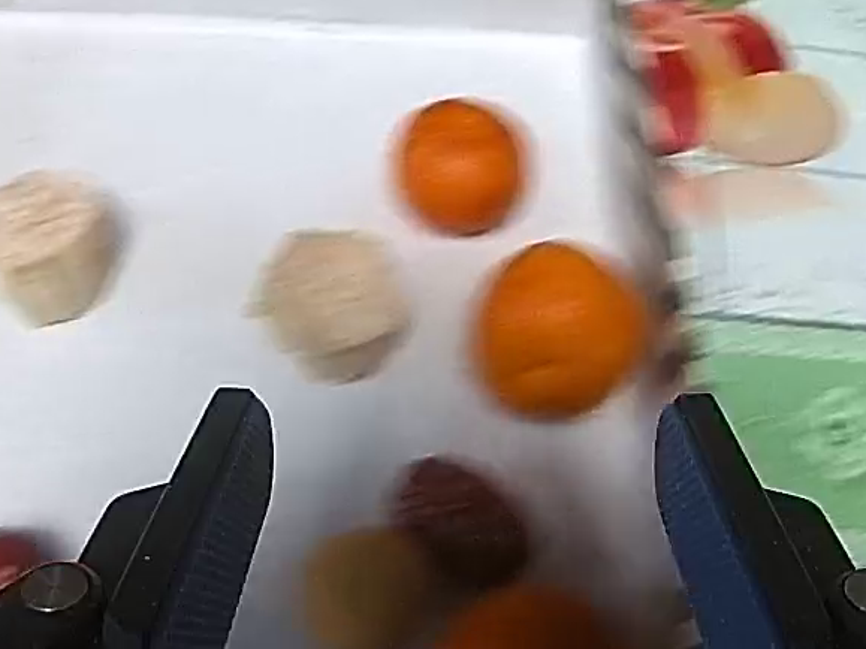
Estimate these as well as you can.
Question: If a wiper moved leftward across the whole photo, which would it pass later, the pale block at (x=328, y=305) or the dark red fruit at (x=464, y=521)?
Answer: the pale block

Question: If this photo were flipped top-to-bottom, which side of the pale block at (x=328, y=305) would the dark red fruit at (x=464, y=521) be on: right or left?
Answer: right

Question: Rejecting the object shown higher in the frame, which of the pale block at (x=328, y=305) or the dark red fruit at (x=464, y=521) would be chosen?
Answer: the dark red fruit

